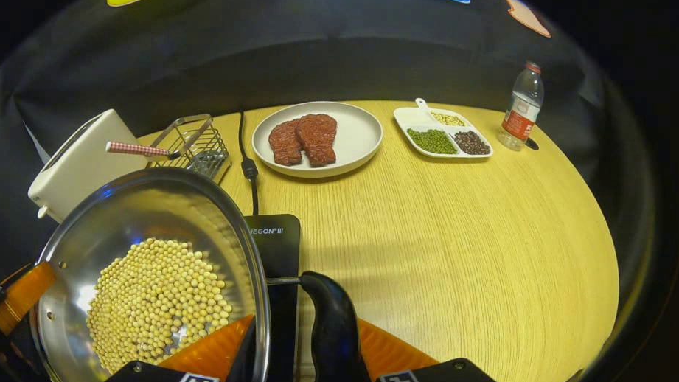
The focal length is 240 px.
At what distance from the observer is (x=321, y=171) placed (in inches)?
11.64

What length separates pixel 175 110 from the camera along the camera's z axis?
16.94 inches

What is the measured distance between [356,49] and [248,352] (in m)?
0.523

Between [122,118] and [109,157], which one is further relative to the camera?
[122,118]

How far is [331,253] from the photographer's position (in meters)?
0.246

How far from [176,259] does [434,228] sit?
0.917 feet

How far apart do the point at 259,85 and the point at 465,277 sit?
1.704 ft

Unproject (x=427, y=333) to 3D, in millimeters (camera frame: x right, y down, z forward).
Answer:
(92, 146, 176)

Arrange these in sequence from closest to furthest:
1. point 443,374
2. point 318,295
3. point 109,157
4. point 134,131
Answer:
1. point 443,374
2. point 318,295
3. point 109,157
4. point 134,131

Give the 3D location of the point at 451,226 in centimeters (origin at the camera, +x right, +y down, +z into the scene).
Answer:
(14.0, 4.3, 26.6)

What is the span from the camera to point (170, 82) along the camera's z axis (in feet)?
1.209

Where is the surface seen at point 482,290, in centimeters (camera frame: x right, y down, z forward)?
(16.4, 11.1, 20.4)

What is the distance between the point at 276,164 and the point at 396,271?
20.9 centimetres

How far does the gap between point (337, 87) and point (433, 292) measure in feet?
1.514

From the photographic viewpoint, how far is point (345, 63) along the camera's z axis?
0.423 metres

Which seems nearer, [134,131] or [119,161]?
[119,161]

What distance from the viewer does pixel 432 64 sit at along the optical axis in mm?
421

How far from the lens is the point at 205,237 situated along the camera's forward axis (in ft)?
0.566

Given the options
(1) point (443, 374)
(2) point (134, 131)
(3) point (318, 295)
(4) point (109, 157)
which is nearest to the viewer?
(1) point (443, 374)

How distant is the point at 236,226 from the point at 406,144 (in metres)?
0.330

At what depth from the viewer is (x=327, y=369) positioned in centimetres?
7.9

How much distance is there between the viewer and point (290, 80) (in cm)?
44.3

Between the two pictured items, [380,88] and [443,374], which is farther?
[380,88]
